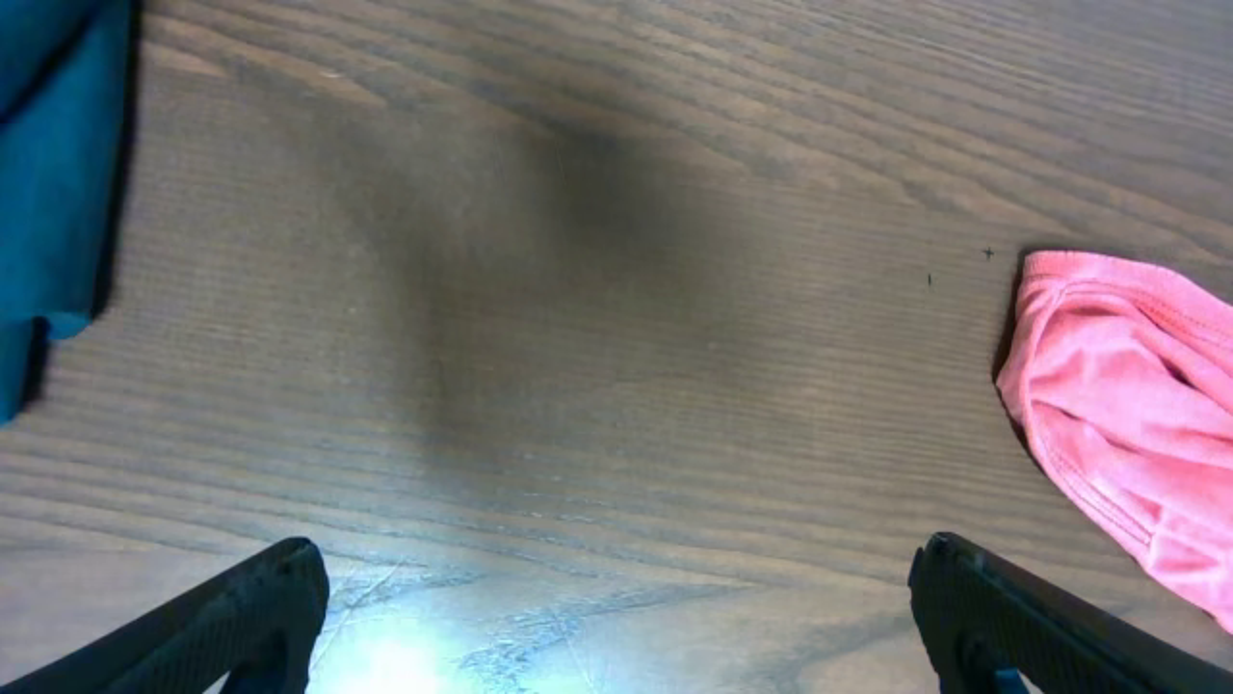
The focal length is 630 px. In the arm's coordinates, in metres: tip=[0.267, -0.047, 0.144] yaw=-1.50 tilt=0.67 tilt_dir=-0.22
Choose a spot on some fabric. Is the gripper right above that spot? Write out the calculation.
Fabric: at (1114, 378)
Spot straight below the gripper: (528, 505)
Error right in the picture ≈ 0.279 m
Error up in the picture ≈ 0.058 m
Picture right, in the arm's axes = (cos(yaw), sin(yaw)) = (cos(-1.50), sin(-1.50)) = (0.071, -0.997)
Picture up, in the arm's axes = (-sin(yaw), cos(yaw)) = (0.997, 0.071)
Move = error right × picture right + error up × picture up = 0.279 × (0.071, -0.997) + 0.058 × (0.997, 0.071) = (0.078, -0.274) m
Target = tip + move = (0.267, -0.047) + (0.078, -0.274) = (0.345, -0.321) m
Distance to move = √(0.078² + (-0.274)²) = 0.285 m
Lined up (within 0.02 m)? 0.285 ≥ 0.02, so no
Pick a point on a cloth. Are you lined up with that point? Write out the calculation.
Cloth: at (66, 35)
Spot straight below the gripper: (528, 505)
Error right in the picture ≈ -0.162 m
Error up in the picture ≈ 0.156 m
Picture right, in the arm's axes = (cos(yaw), sin(yaw)) = (cos(-1.50), sin(-1.50)) = (0.071, -0.997)
Picture up, in the arm's axes = (-sin(yaw), cos(yaw)) = (0.997, 0.071)
Move = error right × picture right + error up × picture up = -0.162 × (0.071, -0.997) + 0.156 × (0.997, 0.071) = (0.144, 0.173) m
Target = tip + move = (0.267, -0.047) + (0.144, 0.173) = (0.411, 0.126) m
Distance to move = √(0.144² + 0.173²) = 0.225 m
Lined up (within 0.02 m)? 0.225 ≥ 0.02, so no
